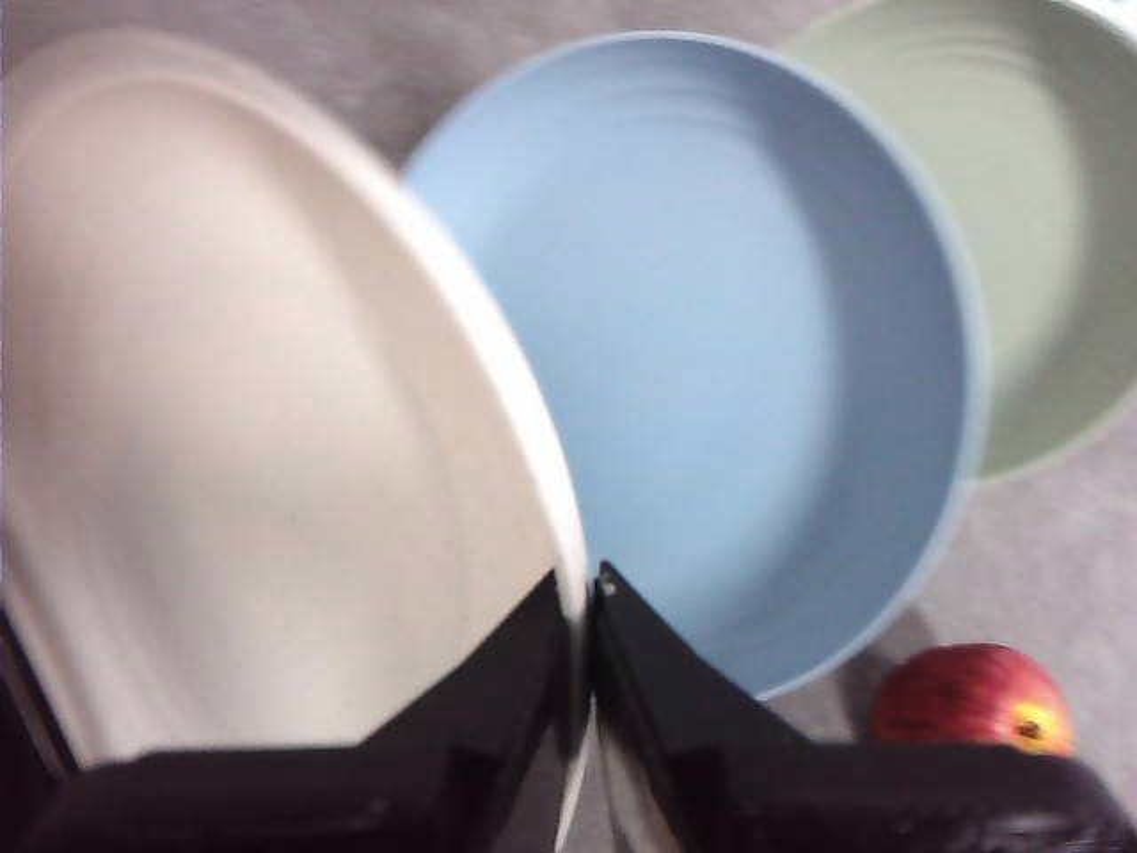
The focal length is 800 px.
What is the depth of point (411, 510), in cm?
15.4
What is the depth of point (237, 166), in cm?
14.4
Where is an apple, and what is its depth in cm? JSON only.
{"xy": [977, 692], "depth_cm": 33.8}
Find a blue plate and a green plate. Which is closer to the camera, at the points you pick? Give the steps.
Blue plate: pixel (723, 274), depth ~ 23.8 cm
Green plate: pixel (1008, 96), depth ~ 30.5 cm
Comparison: 23.8 < 30.5
Closer: blue plate
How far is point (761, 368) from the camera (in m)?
0.238
